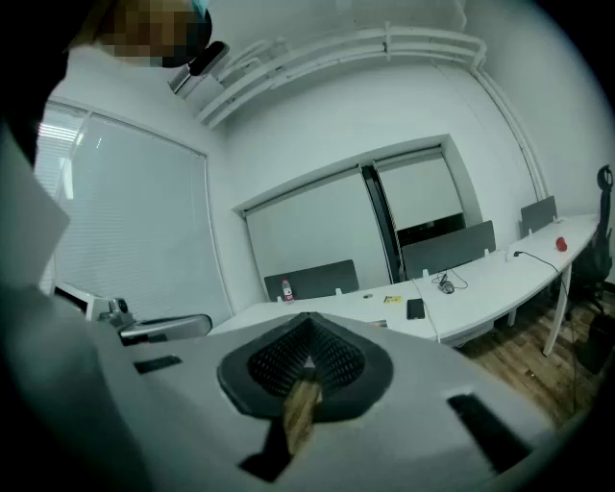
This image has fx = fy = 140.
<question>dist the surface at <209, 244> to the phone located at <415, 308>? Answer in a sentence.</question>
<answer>The distance of the surface at <209, 244> from the phone located at <415, 308> is about 61.9 inches.</answer>
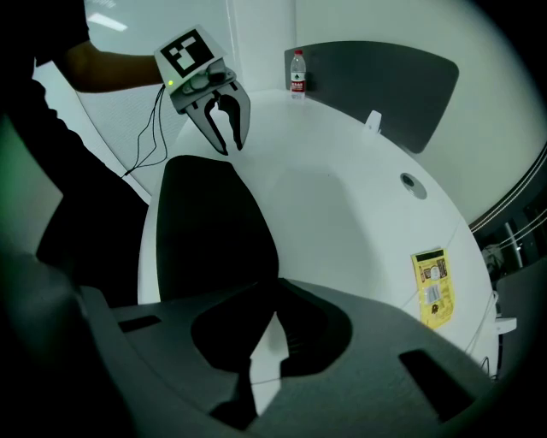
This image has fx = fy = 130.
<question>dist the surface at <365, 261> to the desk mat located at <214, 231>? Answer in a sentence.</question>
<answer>The distance of the surface at <365, 261> from the desk mat located at <214, 231> is about 6.7 inches.</answer>
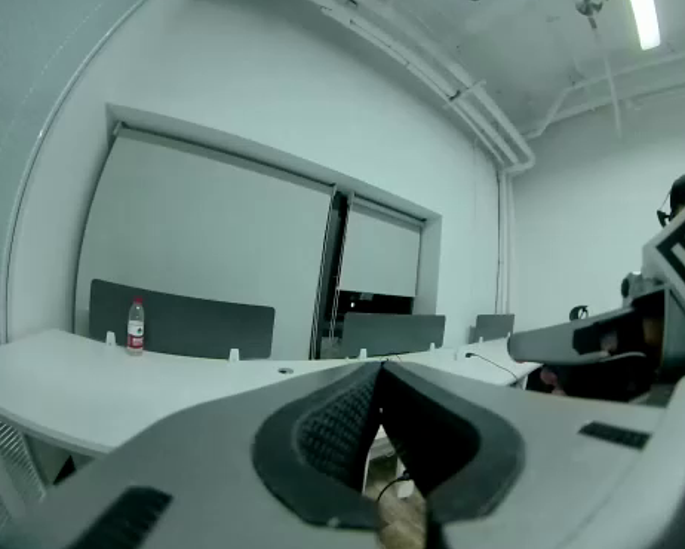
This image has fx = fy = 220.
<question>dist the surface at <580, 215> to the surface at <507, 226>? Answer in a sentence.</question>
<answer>The distance of the surface at <580, 215> from the surface at <507, 226> is about 33.6 inches.</answer>
